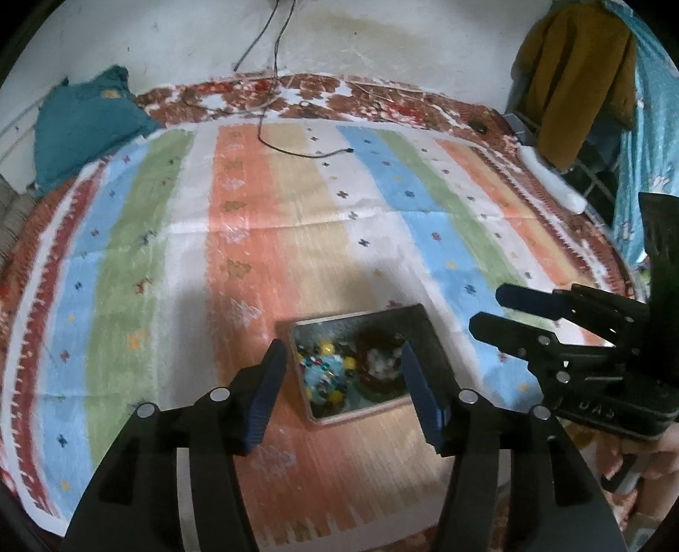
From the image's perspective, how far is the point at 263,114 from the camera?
2.081ft

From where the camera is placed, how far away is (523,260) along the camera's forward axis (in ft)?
1.54

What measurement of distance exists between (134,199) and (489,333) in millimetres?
549

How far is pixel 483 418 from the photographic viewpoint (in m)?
0.06

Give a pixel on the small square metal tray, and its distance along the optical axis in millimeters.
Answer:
[361, 411], 192 millimeters

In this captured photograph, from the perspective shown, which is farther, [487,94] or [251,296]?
[487,94]

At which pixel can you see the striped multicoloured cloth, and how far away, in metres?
(262, 264), 0.339 metres

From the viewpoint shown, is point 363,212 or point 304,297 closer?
point 304,297

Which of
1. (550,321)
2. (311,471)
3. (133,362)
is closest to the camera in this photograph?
(311,471)

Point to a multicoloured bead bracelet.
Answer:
(326, 373)

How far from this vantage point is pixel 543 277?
17.84 inches

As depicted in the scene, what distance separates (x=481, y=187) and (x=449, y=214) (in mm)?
244

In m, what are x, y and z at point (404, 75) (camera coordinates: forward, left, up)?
(0.865, -0.273, 0.861)

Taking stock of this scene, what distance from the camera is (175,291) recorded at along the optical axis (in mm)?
285

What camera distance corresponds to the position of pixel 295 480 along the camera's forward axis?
0.19m

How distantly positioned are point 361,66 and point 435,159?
0.56 metres

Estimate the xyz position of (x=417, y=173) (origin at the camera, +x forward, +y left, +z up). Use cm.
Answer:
(57.5, -18.3, 24.5)

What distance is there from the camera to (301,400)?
244 millimetres

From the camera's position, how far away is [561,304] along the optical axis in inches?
5.17

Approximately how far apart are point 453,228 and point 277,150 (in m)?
0.40
